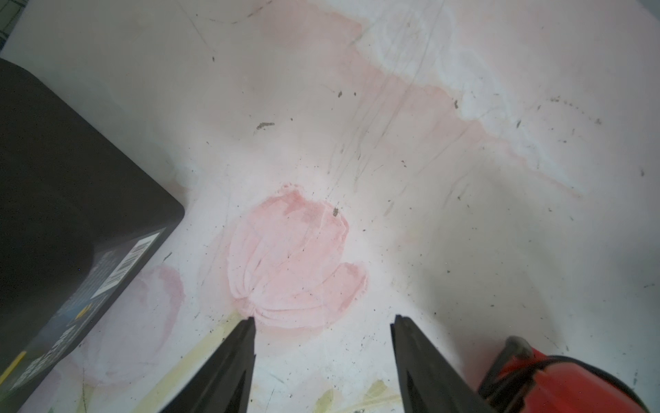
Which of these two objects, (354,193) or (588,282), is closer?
(354,193)

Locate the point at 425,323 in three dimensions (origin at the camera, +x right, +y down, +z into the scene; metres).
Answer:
(0.086, 0.099, 0.200)

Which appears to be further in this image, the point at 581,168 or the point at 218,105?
the point at 581,168

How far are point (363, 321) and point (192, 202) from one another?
0.541ft

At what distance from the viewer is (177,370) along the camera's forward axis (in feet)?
0.608

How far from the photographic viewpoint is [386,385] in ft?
0.659

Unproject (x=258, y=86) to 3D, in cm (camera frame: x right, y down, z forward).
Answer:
(-5.1, -8.1, 17.7)

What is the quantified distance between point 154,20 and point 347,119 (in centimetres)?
15.5

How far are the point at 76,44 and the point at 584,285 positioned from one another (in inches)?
17.81

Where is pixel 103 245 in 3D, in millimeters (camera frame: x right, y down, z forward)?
(-98, 19, 103)

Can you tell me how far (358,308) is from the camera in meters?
0.195

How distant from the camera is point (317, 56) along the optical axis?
17.9 centimetres

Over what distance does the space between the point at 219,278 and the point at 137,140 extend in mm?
114

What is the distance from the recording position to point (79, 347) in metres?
0.177

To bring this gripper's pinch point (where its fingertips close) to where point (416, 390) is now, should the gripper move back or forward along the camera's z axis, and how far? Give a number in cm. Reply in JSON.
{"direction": "back", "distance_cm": 1.7}

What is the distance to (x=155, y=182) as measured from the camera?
168 mm

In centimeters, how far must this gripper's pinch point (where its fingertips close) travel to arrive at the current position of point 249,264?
10.8

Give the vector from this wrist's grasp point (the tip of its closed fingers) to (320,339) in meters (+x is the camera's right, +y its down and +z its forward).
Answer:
(-0.005, 0.058, 0.098)

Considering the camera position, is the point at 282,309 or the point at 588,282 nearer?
the point at 282,309

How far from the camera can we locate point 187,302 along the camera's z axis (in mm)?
183

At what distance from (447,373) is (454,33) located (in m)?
0.222

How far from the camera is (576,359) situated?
214mm

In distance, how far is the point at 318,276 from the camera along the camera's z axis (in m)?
0.190

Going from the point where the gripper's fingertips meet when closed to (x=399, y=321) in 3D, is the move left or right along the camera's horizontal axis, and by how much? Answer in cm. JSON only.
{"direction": "right", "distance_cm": 2.9}

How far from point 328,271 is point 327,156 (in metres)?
0.088
